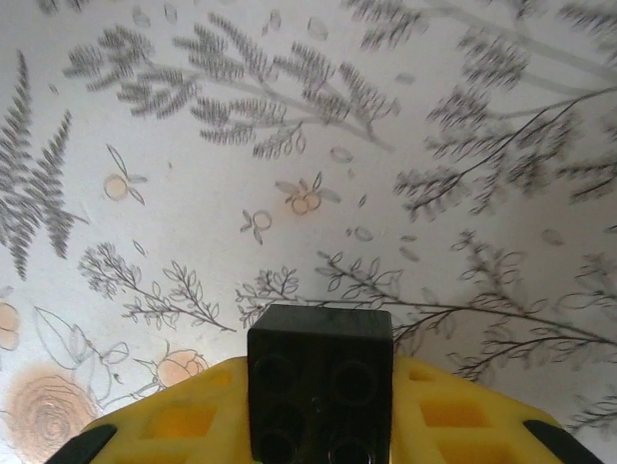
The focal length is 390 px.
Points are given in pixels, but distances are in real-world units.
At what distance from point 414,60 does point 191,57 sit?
68 millimetres

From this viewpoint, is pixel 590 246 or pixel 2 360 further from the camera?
pixel 2 360

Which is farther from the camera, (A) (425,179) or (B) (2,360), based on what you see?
(B) (2,360)

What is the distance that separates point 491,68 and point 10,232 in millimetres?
167

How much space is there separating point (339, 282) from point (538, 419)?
62 millimetres

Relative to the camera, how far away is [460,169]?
106mm

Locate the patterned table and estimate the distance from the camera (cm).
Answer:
[291, 112], 11.5 cm

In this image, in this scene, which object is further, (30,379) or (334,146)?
(30,379)

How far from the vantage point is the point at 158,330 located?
0.129 metres

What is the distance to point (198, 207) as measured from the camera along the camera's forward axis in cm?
12.4

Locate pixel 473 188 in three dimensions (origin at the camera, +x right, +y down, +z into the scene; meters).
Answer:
(0.045, -0.012, 0.105)

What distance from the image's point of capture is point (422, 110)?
0.107 metres

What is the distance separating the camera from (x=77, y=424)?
139 millimetres

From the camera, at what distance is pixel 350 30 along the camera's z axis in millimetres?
110

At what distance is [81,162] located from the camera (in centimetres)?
13.2

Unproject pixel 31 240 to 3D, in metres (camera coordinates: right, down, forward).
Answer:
(-0.099, 0.003, 0.138)

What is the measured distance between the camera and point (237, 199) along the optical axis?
0.395 ft

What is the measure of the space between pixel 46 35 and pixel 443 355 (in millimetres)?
164
